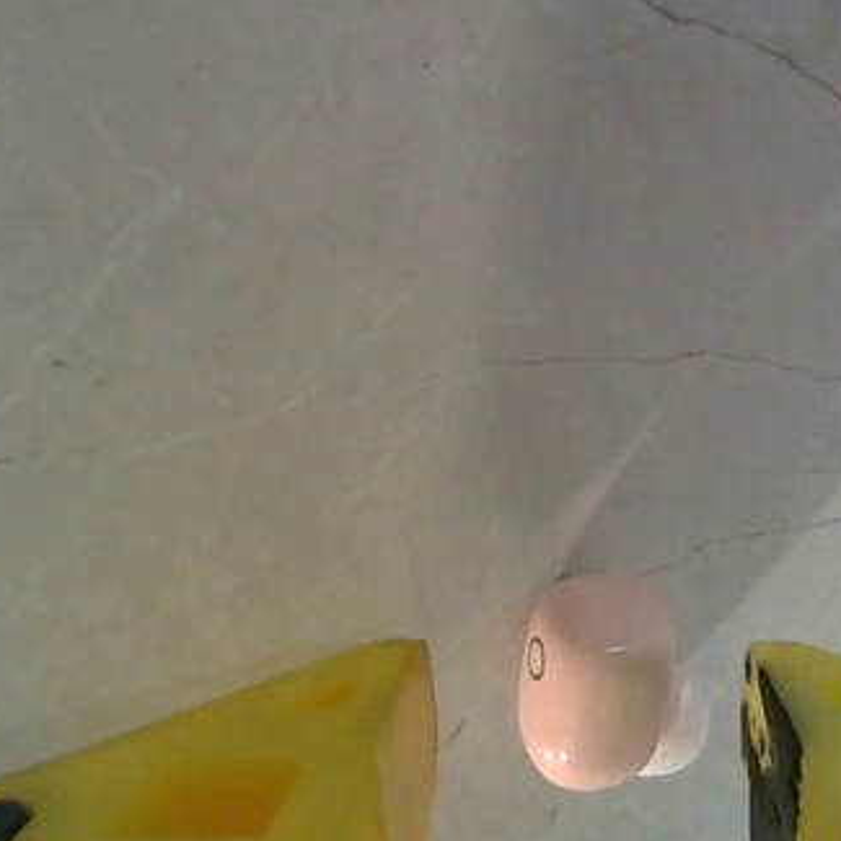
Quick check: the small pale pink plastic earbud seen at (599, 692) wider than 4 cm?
No.
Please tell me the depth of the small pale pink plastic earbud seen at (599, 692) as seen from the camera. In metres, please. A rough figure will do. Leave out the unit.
0.10
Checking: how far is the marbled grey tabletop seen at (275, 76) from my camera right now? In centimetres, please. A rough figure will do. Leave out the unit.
8
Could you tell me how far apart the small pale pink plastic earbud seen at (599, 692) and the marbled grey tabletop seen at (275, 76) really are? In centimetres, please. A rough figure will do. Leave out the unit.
6
